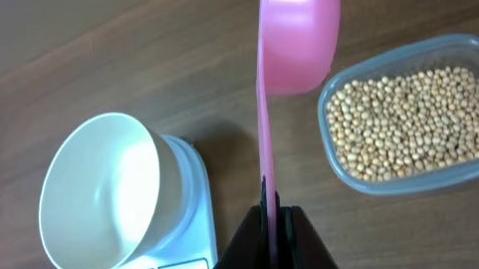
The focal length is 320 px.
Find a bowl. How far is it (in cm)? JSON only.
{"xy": [463, 50], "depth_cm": 27.6}
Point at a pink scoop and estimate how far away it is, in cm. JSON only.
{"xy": [299, 10], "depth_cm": 11.1}
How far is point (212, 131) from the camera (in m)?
0.425
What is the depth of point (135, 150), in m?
0.398
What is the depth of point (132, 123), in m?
0.350
